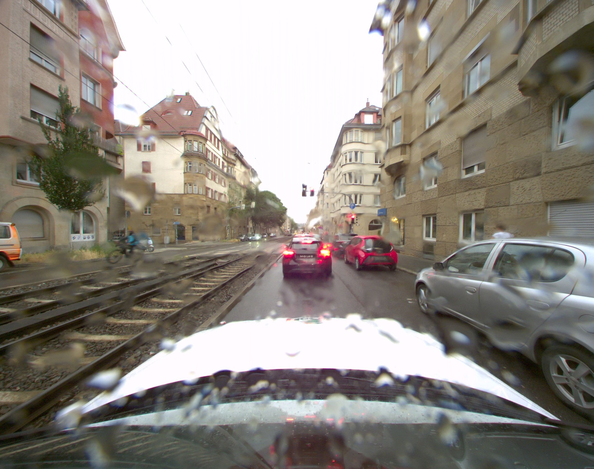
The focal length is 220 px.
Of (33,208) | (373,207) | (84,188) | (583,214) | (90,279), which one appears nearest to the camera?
(583,214)

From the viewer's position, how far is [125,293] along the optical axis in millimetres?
5621

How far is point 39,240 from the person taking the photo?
1394cm

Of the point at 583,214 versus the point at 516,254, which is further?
the point at 583,214

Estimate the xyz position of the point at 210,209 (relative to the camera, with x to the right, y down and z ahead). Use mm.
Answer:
(-15935, -4182, 39191)

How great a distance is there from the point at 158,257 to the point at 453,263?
15.6 metres

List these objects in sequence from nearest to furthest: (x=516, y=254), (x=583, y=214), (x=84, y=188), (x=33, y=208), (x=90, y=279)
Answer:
(x=516, y=254) → (x=583, y=214) → (x=90, y=279) → (x=84, y=188) → (x=33, y=208)

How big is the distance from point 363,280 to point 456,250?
549 cm

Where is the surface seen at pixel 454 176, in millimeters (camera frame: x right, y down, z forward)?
(6861, -2491, 9964)

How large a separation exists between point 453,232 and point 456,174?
8.34 ft

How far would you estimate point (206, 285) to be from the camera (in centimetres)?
719

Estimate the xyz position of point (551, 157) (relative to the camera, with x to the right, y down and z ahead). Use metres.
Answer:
(6.82, -2.02, 6.05)

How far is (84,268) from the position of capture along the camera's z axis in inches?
387

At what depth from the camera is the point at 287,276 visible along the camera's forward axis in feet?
25.2

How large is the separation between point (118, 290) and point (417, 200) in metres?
14.2

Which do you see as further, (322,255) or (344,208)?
(344,208)

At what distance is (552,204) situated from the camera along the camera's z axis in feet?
20.2

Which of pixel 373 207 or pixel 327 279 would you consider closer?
pixel 327 279

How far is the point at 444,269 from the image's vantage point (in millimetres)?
3731

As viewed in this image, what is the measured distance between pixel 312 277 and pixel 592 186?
7302mm

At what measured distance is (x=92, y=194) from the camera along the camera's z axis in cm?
1326

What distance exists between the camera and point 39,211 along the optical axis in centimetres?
1394

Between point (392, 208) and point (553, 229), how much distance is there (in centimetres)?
1077
